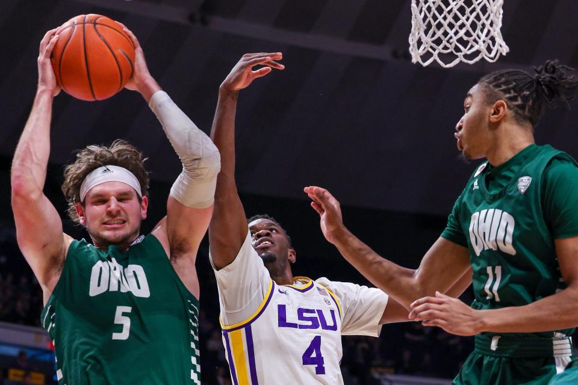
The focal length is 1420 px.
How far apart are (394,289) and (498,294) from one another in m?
1.20

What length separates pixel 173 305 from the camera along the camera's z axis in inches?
238

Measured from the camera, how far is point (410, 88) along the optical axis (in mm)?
21952

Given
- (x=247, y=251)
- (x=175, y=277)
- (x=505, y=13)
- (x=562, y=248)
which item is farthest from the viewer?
(x=505, y=13)

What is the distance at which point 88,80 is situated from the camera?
6.27 metres

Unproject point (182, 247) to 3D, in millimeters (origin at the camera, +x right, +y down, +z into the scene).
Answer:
(-477, 247, 6385)

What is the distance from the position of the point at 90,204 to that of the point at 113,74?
59cm

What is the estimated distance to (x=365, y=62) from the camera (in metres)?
21.5

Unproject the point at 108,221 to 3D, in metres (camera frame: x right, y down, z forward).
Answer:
(-0.78, 0.13, 6.17)

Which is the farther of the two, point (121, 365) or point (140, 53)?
point (140, 53)

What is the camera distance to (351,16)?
20521mm

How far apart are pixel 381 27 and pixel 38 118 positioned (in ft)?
50.9

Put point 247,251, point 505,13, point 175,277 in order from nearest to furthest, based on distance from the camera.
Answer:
1. point 175,277
2. point 247,251
3. point 505,13

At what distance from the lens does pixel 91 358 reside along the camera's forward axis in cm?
561

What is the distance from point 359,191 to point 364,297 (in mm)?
14246

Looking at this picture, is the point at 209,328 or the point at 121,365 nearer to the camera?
the point at 121,365

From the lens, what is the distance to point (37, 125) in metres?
5.79

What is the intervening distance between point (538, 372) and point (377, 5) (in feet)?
50.4

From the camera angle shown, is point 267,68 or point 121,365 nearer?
point 121,365

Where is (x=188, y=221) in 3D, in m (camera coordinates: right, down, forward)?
(-0.45, 0.13, 6.29)

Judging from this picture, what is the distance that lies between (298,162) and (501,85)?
646 inches

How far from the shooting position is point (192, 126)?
6185mm

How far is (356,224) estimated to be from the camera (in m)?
22.9
